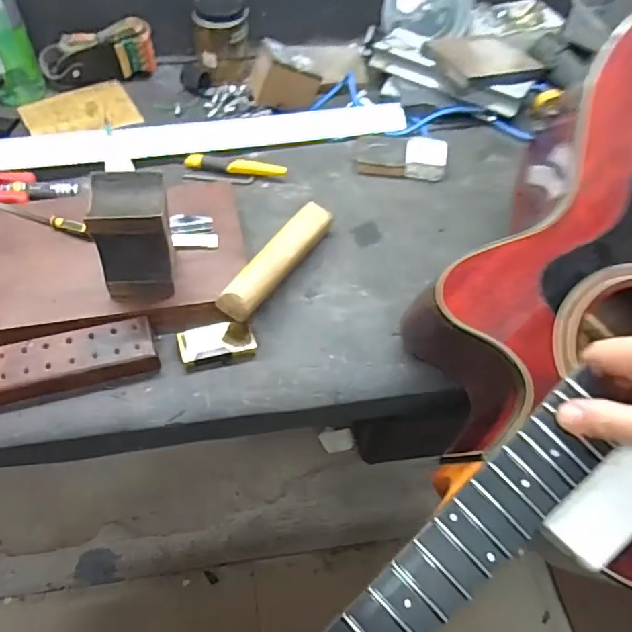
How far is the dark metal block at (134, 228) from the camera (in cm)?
46.1
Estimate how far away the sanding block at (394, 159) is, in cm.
61.2
